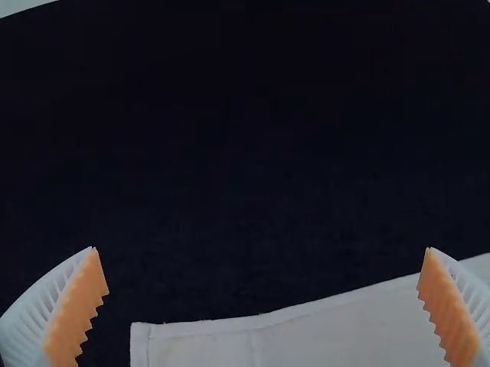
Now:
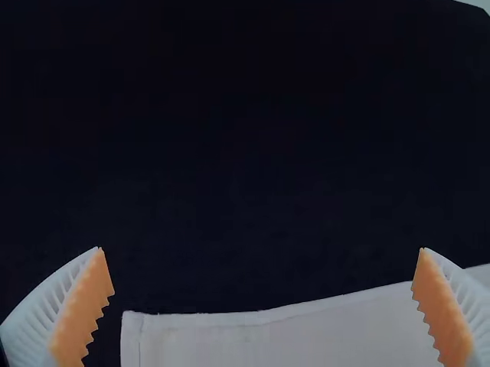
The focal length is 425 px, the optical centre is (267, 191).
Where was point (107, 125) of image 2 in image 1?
[107, 141]
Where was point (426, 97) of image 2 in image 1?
[425, 87]
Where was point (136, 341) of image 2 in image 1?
[144, 349]
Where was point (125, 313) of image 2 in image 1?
[133, 324]
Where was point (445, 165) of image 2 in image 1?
[447, 155]
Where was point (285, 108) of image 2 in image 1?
[281, 110]
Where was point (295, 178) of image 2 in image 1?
[294, 180]
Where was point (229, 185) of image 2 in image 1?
[228, 192]
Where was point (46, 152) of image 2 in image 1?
[50, 173]
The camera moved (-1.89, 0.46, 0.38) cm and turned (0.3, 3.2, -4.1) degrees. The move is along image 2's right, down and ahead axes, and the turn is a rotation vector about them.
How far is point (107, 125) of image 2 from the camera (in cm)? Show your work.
Match in image 1: (107, 141)
Lens distortion: too large to triangulate
Depth by eye ≈ 32.9 cm
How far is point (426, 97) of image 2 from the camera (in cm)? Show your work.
Match in image 1: (425, 87)
Lens distortion: too large to triangulate
Depth by eye ≈ 43.0 cm
